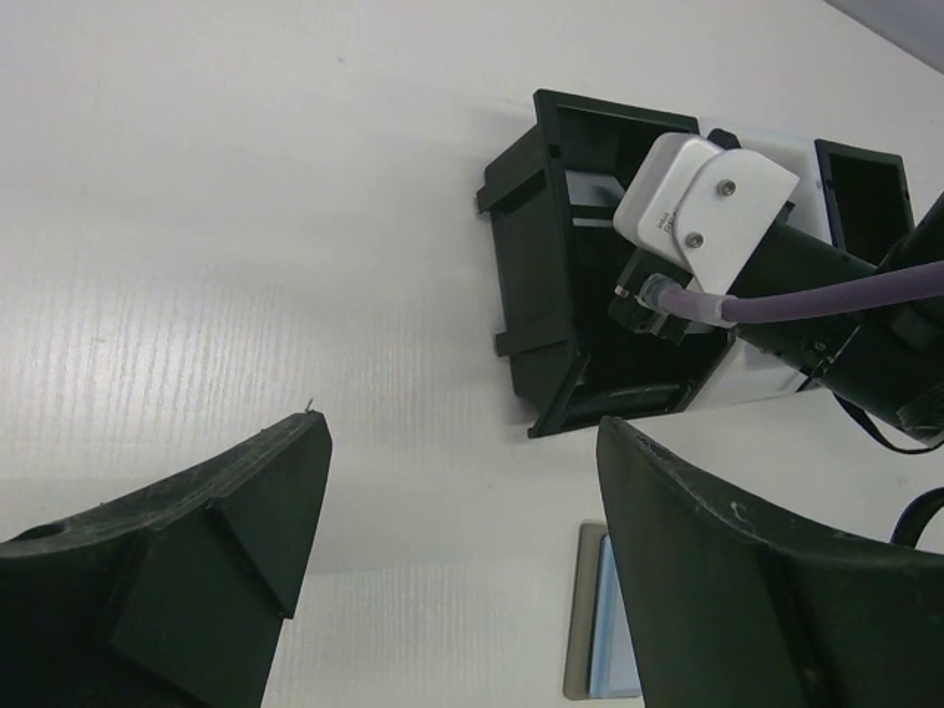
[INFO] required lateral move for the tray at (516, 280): right
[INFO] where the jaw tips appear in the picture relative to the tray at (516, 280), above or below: below
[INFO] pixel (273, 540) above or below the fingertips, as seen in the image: below
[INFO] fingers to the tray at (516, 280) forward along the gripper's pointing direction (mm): 162
